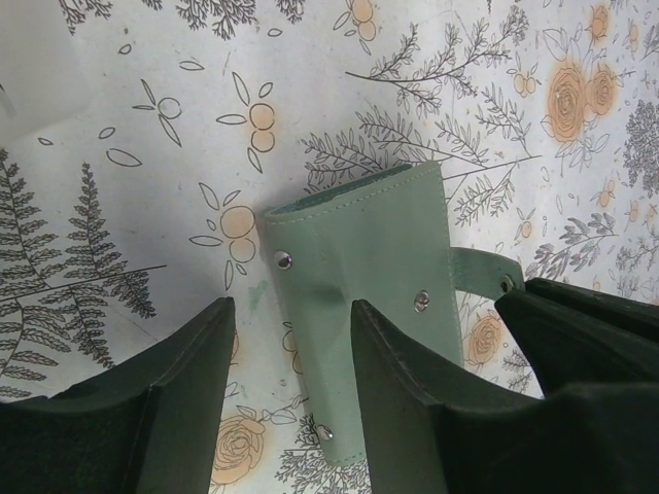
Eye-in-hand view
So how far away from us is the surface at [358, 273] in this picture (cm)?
Somewhere near 15.9 cm.
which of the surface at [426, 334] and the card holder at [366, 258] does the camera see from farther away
The surface at [426, 334] is the farther one.
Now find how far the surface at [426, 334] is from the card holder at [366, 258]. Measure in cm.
Around 4.9 cm, point to point.
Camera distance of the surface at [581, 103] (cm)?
The camera is 27.0 cm from the surface at [581, 103].
